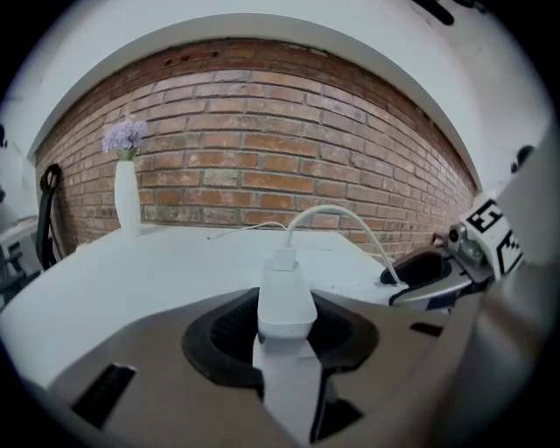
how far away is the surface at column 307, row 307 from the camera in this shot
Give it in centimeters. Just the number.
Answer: 7.2
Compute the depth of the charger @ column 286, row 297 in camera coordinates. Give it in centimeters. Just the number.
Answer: 7.7
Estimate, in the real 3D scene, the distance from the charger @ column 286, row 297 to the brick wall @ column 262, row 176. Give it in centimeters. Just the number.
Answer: 37.8
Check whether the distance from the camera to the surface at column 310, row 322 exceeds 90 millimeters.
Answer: No.
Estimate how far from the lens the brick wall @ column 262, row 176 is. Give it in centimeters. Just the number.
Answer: 39.6
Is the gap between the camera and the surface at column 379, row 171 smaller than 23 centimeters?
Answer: No.
